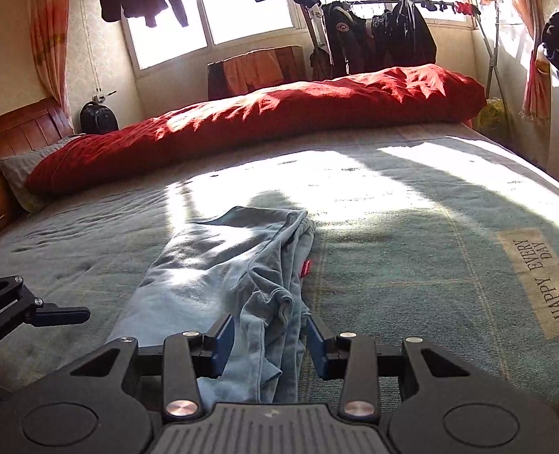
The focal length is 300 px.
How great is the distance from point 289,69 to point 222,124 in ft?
4.07

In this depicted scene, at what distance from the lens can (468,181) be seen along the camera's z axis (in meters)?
0.42

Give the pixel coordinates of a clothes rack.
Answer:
(378,2)

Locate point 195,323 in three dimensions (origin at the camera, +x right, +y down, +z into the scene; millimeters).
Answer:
(-73, 82, 241)

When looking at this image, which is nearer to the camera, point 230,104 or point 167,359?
point 167,359

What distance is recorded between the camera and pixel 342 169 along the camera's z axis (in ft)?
1.79

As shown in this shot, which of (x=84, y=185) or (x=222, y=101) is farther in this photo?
(x=222, y=101)

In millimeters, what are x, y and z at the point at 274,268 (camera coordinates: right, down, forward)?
(-5, 37, 268)

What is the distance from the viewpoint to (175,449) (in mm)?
40

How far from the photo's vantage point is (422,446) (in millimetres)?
40

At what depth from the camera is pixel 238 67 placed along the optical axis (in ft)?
5.90

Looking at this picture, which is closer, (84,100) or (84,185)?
(84,185)

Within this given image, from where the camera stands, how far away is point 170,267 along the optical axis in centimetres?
33.0

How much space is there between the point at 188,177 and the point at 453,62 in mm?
2599

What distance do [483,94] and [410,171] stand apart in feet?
1.90

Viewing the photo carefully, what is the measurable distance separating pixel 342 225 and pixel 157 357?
309 millimetres

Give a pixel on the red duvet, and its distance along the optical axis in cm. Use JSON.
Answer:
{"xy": [265, 124], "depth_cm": 83.4}

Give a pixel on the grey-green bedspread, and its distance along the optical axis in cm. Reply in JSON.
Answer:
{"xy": [423, 265], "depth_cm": 28.0}

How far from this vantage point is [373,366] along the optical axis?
71 mm

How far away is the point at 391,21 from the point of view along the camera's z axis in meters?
1.68
